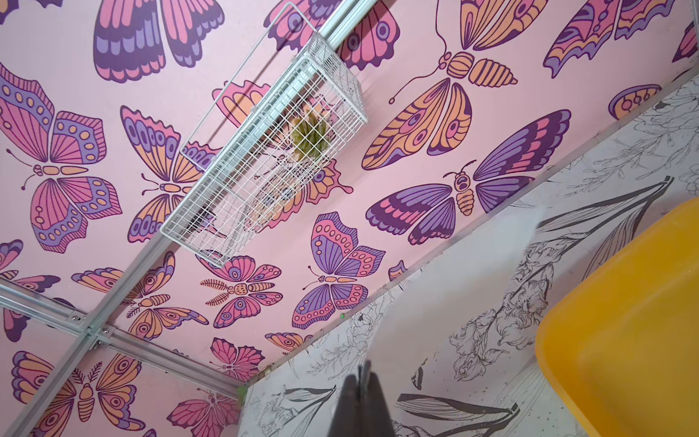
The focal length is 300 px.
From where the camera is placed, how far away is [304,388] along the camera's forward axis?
65.0 centimetres

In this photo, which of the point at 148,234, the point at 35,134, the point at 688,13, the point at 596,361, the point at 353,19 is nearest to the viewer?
the point at 596,361

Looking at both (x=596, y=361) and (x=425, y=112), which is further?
(x=425, y=112)

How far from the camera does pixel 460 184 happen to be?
0.546 m

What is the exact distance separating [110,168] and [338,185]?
1.276 ft

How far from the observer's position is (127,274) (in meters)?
0.599

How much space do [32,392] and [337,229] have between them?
663 millimetres

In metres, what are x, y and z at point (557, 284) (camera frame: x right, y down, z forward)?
(0.285, 0.085, 0.394)

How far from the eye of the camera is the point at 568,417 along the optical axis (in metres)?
0.310

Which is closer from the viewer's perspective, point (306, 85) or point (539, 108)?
point (306, 85)

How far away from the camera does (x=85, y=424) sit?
61.7 cm

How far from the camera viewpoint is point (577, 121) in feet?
1.601

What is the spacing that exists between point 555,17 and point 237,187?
1.824 feet

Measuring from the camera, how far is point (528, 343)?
1.241ft

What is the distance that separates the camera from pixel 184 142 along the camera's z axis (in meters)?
0.450

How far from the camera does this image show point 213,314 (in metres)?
0.720

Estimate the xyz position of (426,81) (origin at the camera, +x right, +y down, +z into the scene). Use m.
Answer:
(0.120, -0.196, 0.456)

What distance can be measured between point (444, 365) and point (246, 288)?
45.1 cm

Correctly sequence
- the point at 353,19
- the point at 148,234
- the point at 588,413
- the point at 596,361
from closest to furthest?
the point at 588,413 → the point at 596,361 → the point at 353,19 → the point at 148,234

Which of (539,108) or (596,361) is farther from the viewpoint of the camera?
(539,108)

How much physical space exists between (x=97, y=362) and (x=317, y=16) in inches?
32.50

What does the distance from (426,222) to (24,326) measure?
86.0 cm

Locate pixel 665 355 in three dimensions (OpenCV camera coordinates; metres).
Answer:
(0.313, 0.126, 0.279)
